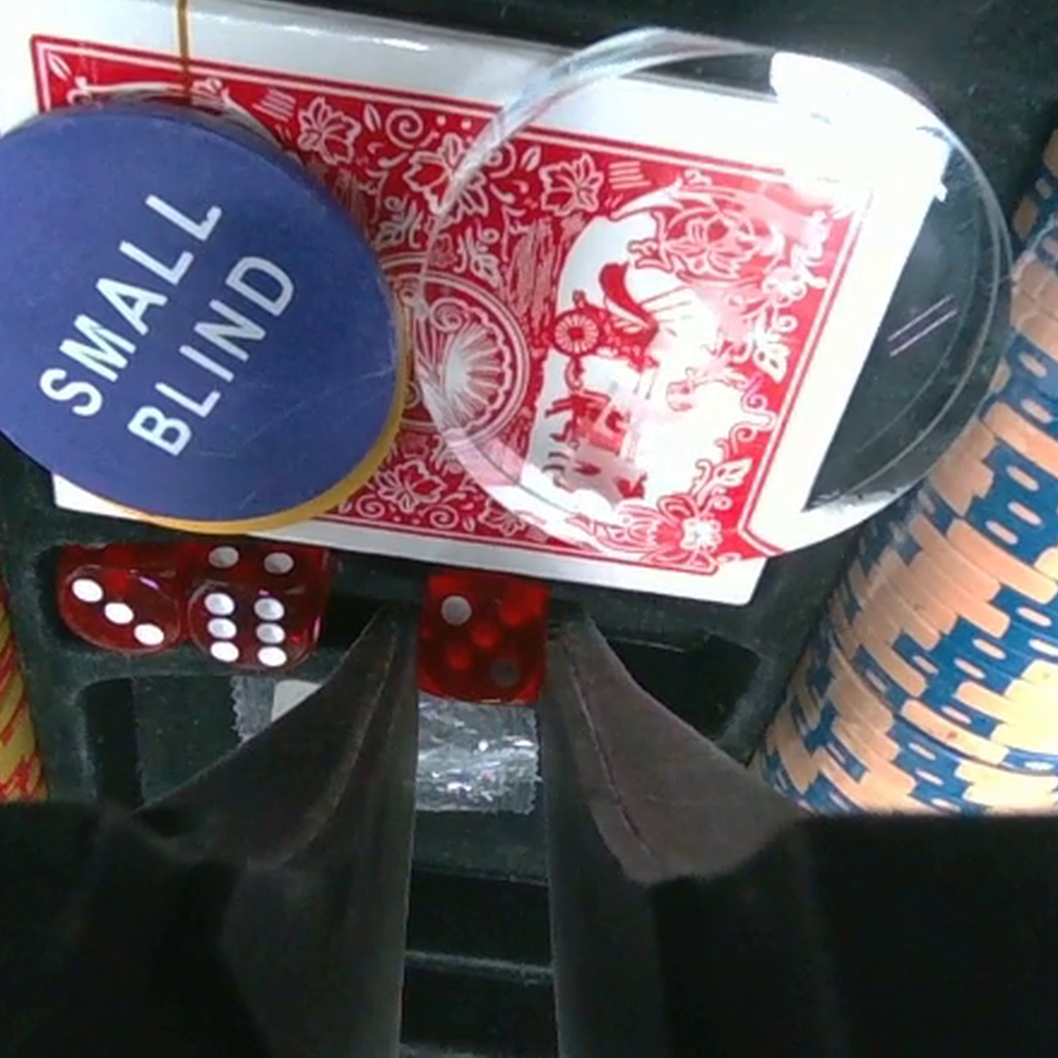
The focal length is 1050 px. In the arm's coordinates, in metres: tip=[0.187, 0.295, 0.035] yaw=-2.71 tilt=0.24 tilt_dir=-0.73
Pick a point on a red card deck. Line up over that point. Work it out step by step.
Red card deck: pixel (604, 446)
Spot straight below the gripper: (481, 625)
Offset right in the image ≈ 0.015 m
Offset up in the image ≈ 0.039 m
Image right, in the arm's axes = (cos(yaw), sin(yaw)) = (cos(-2.71), sin(-2.71)) = (-0.908, -0.418)
Image up, in the arm's axes = (-sin(yaw), cos(yaw)) = (0.418, -0.908)
Move = offset right × image right + offset up × image up = 0.015 × (-0.908, -0.418) + 0.039 × (0.418, -0.908) = (0.003, -0.042) m
New position = tip + move = (0.187, 0.295) + (0.003, -0.042) = (0.190, 0.253) m
Distance to move = √(0.003² + (-0.042)²) = 0.042 m
Already lined up (within 0.02 m)? 0.042 ≥ 0.02, so no
